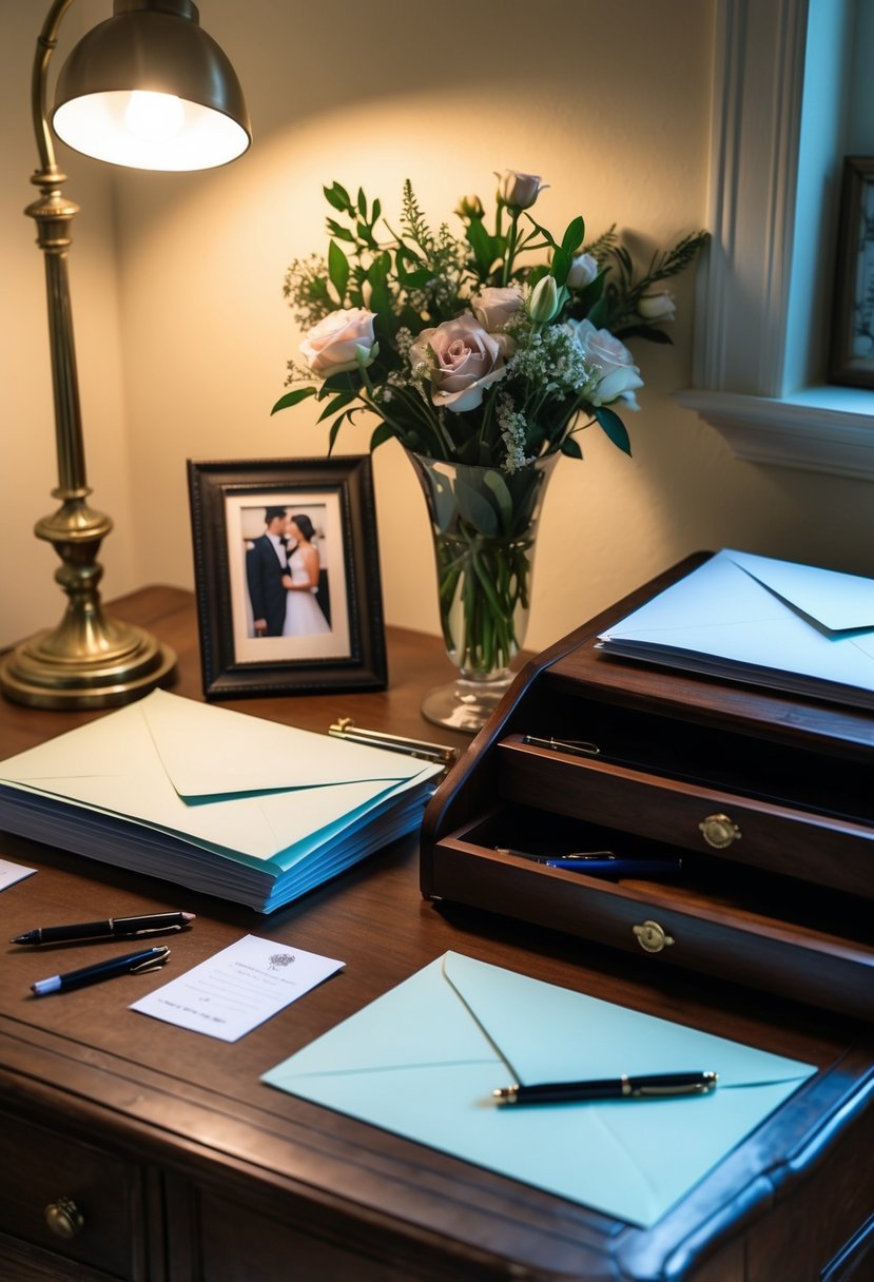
Quick one: is the framed wedding photo seen at x=286, y=576 under 9 centimetres wide? Format: JSON
=> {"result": false}
Do you think the cream envelope seen at x=540, y=1042 or the flower bouquet seen at x=477, y=379 is closer to the camera? Format: JSON
=> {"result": "cream envelope"}
For a 63 centimetres opening, is the flower bouquet seen at x=477, y=379 narrow enough? Format: JSON
=> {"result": true}
